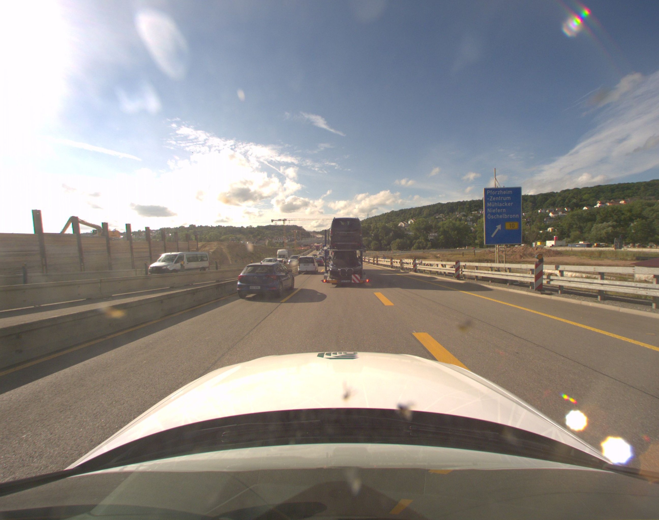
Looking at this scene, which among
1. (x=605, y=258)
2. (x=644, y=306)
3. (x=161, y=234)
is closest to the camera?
(x=644, y=306)

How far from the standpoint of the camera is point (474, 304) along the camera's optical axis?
25.5 feet

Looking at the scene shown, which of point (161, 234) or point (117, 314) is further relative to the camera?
point (161, 234)

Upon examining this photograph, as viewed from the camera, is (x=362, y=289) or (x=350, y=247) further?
(x=350, y=247)

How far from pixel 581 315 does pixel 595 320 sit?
48cm

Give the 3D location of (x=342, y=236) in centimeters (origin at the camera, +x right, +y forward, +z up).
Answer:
(45, 1360, 123)

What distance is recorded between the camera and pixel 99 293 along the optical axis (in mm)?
10441

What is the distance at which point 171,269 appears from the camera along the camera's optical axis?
21.8 metres

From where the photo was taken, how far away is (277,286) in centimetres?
960

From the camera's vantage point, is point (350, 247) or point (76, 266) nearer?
point (350, 247)

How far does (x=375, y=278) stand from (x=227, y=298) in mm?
10811

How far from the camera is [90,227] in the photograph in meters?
60.3

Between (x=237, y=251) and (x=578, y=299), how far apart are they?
53.9 metres

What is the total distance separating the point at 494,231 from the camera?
13080mm

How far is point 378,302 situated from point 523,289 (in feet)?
22.6

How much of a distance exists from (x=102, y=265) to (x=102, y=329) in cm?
2902

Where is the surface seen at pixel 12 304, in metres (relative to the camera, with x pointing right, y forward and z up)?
(-10.44, 7.99, -1.47)

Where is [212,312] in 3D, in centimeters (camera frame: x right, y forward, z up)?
(-360, 728, -158)

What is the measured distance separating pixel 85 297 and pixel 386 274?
1955 cm

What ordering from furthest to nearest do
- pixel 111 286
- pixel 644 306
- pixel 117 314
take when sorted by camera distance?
1. pixel 111 286
2. pixel 644 306
3. pixel 117 314

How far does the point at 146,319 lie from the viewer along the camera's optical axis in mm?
6187

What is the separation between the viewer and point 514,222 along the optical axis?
13.1 meters

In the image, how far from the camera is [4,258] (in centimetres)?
1833
